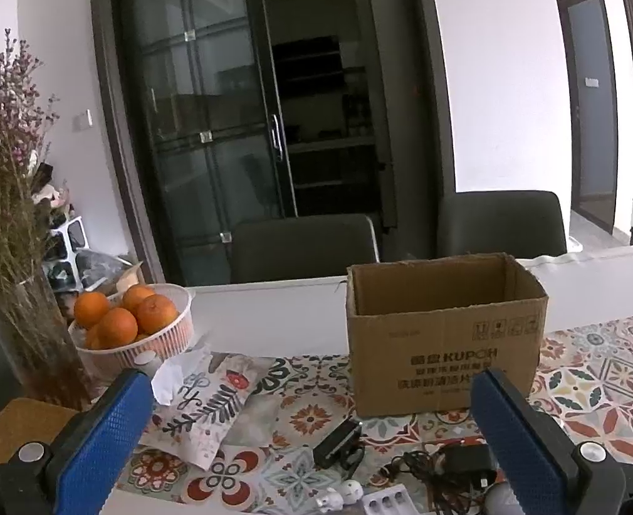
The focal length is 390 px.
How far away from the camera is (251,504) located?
0.353 metres

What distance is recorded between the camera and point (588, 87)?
8.911ft

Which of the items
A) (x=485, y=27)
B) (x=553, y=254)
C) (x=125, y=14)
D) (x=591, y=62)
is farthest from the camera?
(x=591, y=62)

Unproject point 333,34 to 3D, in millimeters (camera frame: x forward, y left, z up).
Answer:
(1663, -87, 1093)

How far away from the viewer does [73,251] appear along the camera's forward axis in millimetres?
1721

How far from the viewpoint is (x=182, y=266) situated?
1.990 meters

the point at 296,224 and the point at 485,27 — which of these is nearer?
the point at 296,224

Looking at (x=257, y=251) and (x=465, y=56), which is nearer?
(x=257, y=251)

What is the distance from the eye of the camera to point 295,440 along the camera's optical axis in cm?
43.9

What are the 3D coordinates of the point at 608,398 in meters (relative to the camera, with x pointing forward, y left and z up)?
(0.380, -0.392, -0.186)

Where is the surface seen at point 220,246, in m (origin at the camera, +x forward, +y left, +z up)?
(1.921, 0.486, 0.055)

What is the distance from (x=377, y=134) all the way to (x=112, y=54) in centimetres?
137.3

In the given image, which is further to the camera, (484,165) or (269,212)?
(269,212)

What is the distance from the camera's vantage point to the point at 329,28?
1651mm

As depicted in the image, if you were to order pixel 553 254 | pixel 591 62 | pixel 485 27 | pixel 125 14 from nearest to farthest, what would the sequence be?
1. pixel 553 254
2. pixel 485 27
3. pixel 125 14
4. pixel 591 62

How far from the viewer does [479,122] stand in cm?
145.1

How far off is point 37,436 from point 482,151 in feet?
5.564

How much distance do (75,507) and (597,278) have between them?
2.929 feet

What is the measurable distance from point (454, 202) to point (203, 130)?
4.039 ft

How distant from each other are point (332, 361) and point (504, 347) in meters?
0.275

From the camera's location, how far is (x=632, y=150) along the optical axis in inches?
81.98

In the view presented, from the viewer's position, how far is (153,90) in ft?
5.362

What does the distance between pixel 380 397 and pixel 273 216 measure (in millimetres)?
1459
